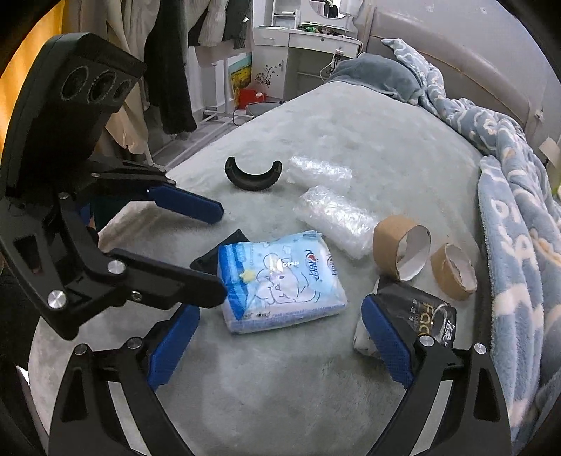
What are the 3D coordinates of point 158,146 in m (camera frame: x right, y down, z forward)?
(-0.650, -0.482, 0.951)

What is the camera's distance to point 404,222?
0.405ft

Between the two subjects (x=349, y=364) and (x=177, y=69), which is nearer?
(x=349, y=364)

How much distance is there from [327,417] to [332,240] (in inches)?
4.72

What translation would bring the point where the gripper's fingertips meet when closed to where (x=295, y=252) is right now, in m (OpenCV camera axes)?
(0.009, -0.026, 0.006)

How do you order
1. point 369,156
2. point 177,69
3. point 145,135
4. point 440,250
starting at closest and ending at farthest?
point 440,250 → point 369,156 → point 177,69 → point 145,135

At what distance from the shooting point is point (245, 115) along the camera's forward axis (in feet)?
3.997

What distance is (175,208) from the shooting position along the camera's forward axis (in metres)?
0.147

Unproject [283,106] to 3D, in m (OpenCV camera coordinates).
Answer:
(0.008, -0.263, 0.381)

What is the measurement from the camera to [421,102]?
0.663m

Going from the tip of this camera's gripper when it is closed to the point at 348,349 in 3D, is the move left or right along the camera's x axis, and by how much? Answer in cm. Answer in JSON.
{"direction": "right", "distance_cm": 4.1}

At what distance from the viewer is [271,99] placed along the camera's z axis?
4.714 feet

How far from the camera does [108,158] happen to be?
0.122 m

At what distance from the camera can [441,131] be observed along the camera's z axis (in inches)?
18.46

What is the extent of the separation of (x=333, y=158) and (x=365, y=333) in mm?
206

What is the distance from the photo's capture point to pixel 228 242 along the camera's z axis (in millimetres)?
145

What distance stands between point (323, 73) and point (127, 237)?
1811mm

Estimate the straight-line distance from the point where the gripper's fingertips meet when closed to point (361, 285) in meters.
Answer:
0.059

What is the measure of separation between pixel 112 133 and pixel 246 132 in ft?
2.085

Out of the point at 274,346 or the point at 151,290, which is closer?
the point at 151,290

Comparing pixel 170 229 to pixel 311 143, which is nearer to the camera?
pixel 170 229

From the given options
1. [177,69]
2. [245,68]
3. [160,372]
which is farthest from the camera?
[245,68]

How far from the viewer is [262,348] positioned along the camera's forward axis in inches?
4.44

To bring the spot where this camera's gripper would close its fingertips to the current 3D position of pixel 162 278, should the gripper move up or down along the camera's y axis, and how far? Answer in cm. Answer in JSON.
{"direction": "up", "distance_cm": 2.0}

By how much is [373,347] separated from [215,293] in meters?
0.091

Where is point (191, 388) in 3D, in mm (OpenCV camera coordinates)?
(-50, 86, 92)

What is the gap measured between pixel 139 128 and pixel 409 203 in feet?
2.459
